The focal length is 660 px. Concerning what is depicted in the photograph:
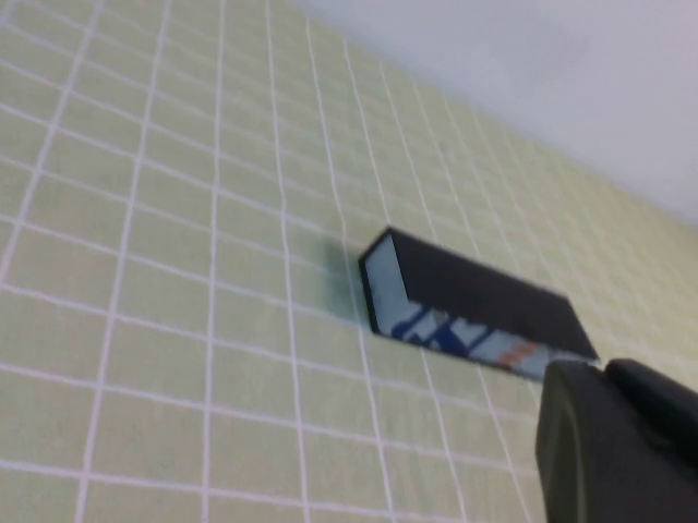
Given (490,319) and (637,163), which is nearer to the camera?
(490,319)

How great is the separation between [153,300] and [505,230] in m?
0.375

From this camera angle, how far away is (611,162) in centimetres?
94.5

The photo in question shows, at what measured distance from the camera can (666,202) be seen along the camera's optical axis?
996 mm

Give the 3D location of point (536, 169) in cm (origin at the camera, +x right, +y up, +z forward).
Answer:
(22.4, 11.9, 77.2)

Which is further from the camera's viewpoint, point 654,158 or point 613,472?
point 654,158

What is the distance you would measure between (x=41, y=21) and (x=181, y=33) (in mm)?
120

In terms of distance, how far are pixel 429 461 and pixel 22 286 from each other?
22.4 cm

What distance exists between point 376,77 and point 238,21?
160 millimetres

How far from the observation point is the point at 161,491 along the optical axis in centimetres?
27.6

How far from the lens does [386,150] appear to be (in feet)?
1.959

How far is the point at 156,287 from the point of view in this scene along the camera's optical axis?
347 millimetres

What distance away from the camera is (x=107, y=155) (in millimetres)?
395

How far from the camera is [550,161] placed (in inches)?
32.28

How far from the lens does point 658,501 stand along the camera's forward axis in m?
0.070

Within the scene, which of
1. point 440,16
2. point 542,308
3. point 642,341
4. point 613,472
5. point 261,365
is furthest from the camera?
point 440,16

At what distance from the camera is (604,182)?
87.9 centimetres

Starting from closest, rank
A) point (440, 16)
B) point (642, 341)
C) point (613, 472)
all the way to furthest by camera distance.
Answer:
1. point (613, 472)
2. point (642, 341)
3. point (440, 16)

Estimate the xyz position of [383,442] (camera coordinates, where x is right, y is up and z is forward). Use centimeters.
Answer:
(2.1, -9.3, 35.4)

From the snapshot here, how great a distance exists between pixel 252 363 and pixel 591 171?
683 millimetres

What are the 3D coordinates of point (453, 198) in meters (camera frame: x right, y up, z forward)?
(0.100, 0.066, 0.603)

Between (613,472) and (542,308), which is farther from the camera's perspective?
(542,308)

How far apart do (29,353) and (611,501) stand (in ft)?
0.888
